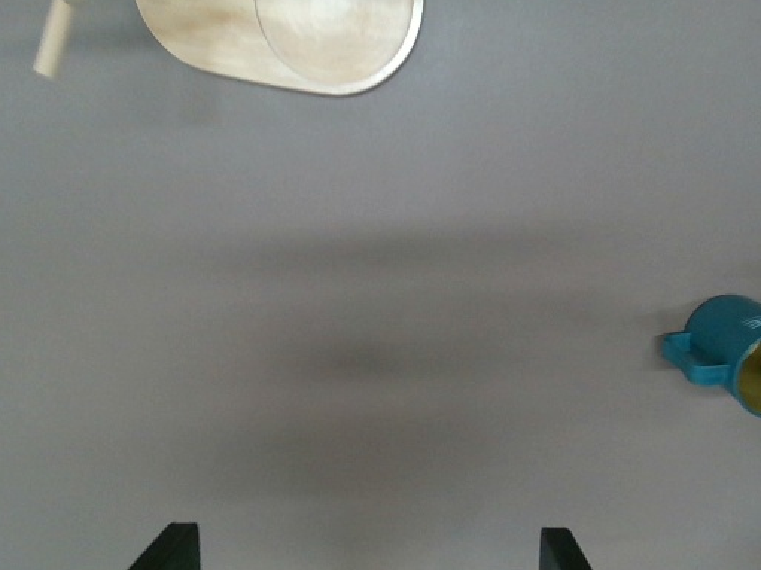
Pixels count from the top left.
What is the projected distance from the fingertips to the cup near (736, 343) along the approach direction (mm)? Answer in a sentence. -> The fingertips would draw level with the cup near (736, 343) after a forward move of 290 mm.
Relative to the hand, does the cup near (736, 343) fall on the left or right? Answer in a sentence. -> Measured against the claw, the cup near (736, 343) lies right.
